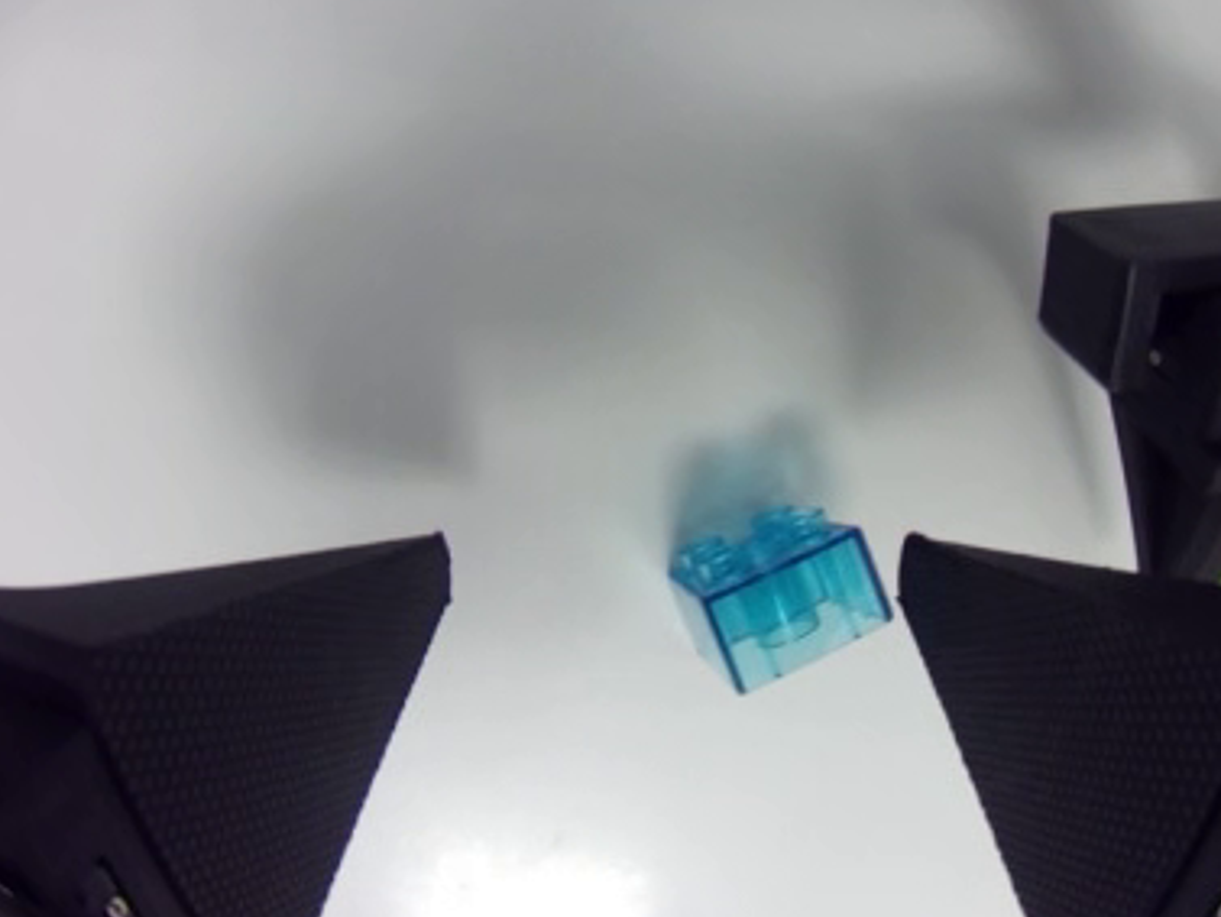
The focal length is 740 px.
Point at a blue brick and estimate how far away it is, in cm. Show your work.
Position in the image: (782, 597)
Opposite edges: (692, 628), (865, 547)
Span in pixels = √((865 - 692)² + (628 - 547)²) = 191 px
True span ≈ 3.4 cm
Distance from the camera = focal length × true span / span in pixels = 740 × 3.4 / 191 = 13.2 cm
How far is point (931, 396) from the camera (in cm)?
16.5
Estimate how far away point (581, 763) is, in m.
0.138
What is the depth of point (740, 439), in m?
0.155
